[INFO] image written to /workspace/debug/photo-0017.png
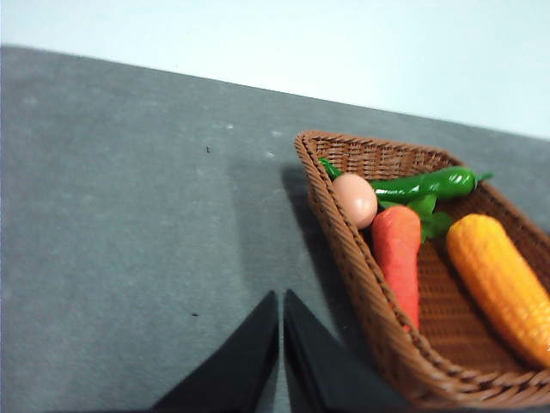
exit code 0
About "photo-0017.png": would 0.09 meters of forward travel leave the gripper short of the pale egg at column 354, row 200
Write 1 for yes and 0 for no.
1
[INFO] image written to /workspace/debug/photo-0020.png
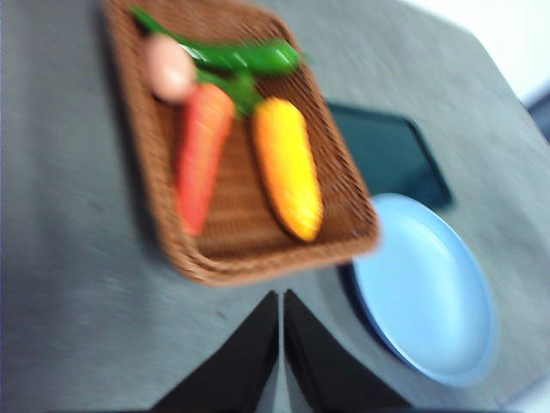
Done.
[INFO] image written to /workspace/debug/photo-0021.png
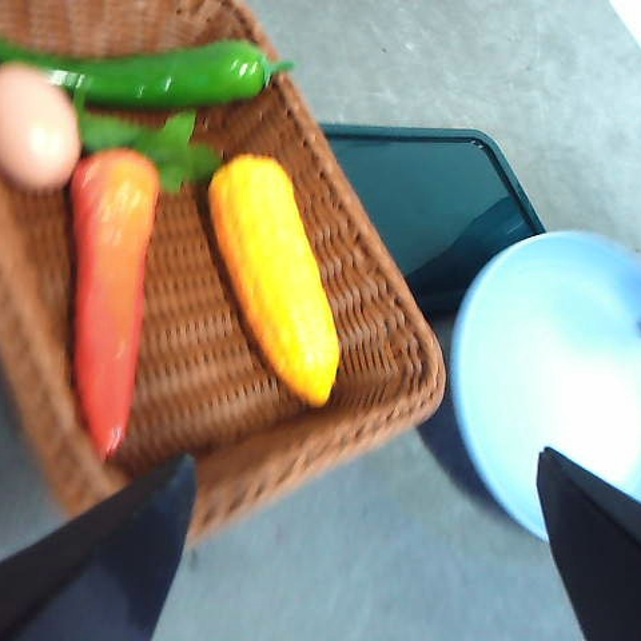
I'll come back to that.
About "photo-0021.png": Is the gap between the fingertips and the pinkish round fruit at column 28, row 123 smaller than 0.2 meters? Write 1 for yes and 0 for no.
0
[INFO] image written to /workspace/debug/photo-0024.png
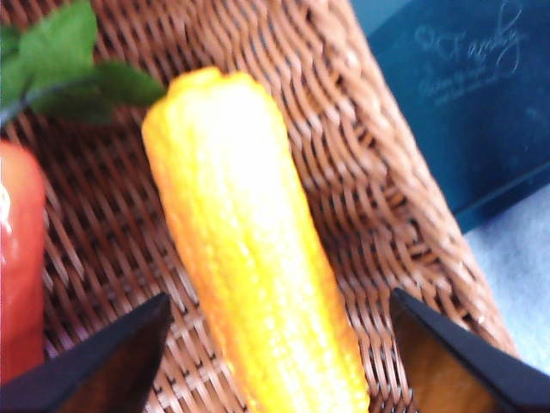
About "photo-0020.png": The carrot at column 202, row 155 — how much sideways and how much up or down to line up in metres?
Left: 0.065 meters, up: 0.000 meters
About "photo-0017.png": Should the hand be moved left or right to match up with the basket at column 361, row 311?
Right
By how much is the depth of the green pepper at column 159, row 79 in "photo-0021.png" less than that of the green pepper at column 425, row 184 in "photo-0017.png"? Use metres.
0.060 meters
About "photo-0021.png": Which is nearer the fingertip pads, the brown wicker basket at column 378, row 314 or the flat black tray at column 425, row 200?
The brown wicker basket
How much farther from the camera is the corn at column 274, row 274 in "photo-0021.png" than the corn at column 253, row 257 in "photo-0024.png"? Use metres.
0.197 meters
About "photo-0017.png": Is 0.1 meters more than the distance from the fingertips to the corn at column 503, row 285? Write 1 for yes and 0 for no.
0
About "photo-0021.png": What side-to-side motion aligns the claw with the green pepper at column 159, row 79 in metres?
Left: 0.119 meters
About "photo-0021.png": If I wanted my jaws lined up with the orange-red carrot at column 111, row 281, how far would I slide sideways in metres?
Left: 0.118 meters
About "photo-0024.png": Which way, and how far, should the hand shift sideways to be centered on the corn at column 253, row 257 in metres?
Left: 0.009 meters
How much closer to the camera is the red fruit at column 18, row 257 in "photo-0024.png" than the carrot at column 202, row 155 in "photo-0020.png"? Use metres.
0.207 meters
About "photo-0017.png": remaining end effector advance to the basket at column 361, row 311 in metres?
About 0.117 meters
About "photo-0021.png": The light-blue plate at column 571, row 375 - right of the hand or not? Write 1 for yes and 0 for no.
1
